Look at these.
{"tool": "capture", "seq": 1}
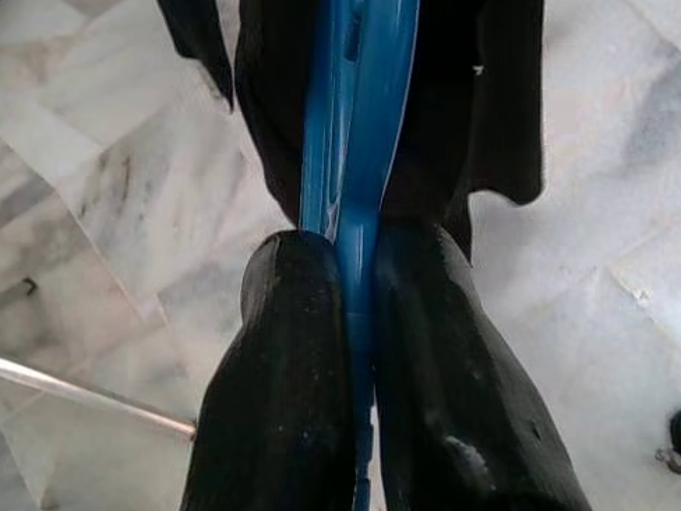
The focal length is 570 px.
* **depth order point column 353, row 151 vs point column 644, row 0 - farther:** Point column 644, row 0
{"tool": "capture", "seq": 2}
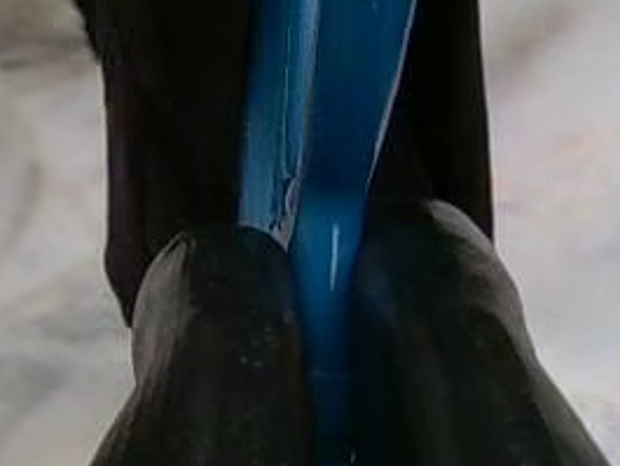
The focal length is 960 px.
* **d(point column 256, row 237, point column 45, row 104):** 36.4 inches
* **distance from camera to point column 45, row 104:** 37.7 inches
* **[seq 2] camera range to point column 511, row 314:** 3.0 inches
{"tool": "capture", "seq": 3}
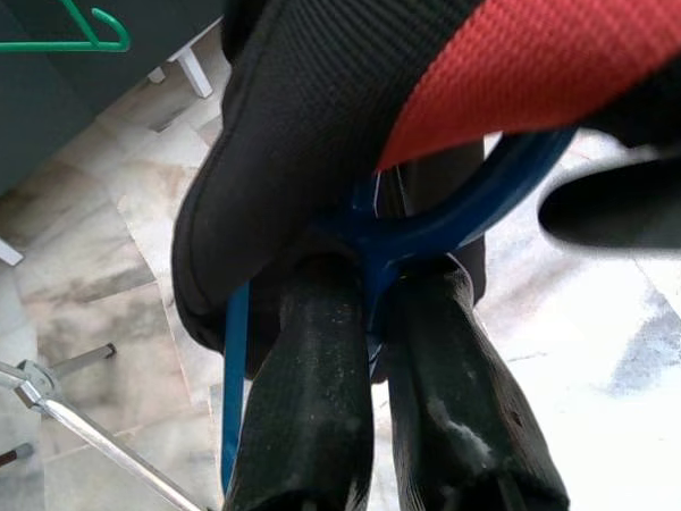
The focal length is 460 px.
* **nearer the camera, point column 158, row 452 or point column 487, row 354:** Point column 487, row 354
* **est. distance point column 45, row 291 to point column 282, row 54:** 50.2 inches
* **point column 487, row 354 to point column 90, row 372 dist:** 42.7 inches
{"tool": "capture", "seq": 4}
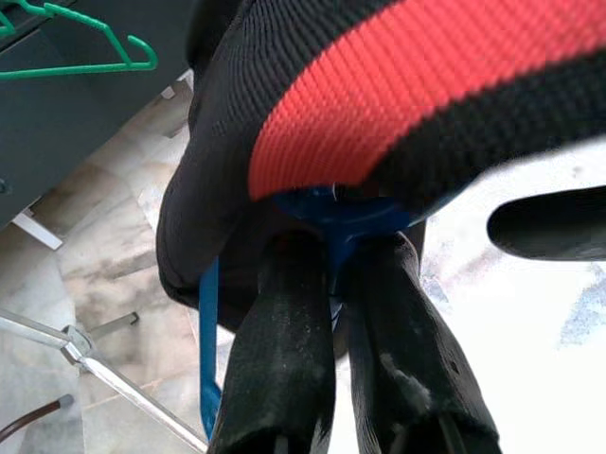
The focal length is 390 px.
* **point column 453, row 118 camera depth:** 2.2 inches
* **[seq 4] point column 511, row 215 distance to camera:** 5.0 inches
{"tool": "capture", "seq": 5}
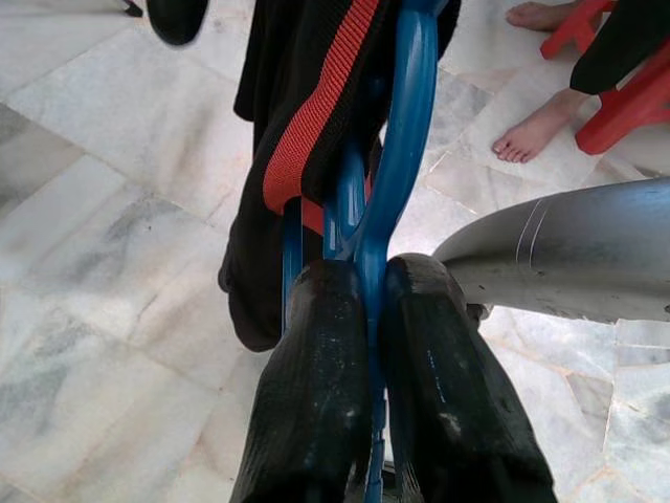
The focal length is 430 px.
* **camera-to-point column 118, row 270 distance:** 32.2 inches
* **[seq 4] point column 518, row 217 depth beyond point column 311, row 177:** 2.4 inches
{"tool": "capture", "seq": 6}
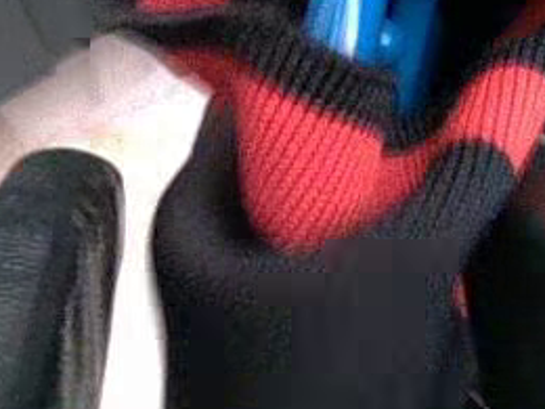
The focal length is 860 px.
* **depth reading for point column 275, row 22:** 2.7 inches
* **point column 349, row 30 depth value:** 3.0 inches
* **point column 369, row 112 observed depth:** 2.8 inches
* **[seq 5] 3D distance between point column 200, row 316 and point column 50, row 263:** 12.0 inches
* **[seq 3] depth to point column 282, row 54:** 2.6 inches
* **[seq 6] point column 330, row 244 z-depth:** 2.9 inches
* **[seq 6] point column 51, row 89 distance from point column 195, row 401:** 43.9 inches
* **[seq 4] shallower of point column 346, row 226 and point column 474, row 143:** Point column 474, row 143
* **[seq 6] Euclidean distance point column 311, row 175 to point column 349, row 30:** 0.6 inches
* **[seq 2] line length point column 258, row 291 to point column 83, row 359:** 32.3 inches
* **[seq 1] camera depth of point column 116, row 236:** 37.8 inches
